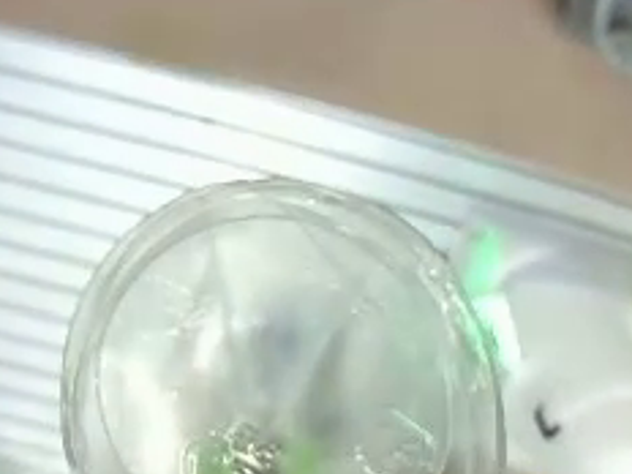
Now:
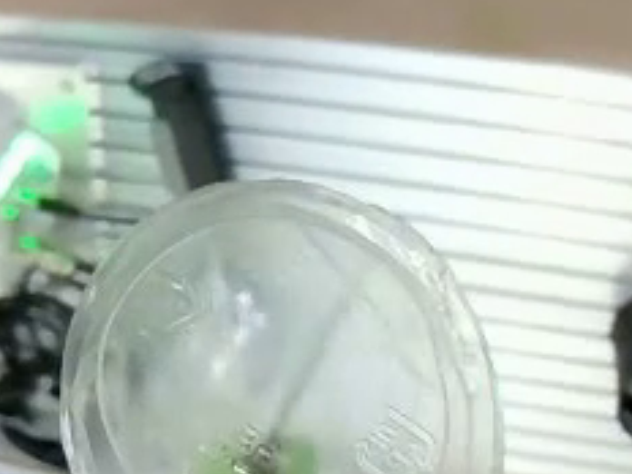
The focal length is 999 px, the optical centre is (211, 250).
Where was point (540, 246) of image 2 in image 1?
hidden
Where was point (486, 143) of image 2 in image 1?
[141, 159]
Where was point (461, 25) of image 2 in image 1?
[126, 24]
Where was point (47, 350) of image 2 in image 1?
out of view
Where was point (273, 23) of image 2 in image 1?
out of view
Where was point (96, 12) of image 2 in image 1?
out of view
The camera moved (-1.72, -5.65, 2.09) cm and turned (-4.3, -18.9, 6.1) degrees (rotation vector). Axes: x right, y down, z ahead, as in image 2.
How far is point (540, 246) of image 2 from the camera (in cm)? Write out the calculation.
In image 1: hidden, so can't triangulate
Estimated depth ~ 77.4 cm
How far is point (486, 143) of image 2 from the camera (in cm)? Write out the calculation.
In image 1: (141, 159)
Lens distortion: too large to triangulate
Estimated depth ~ 73.6 cm
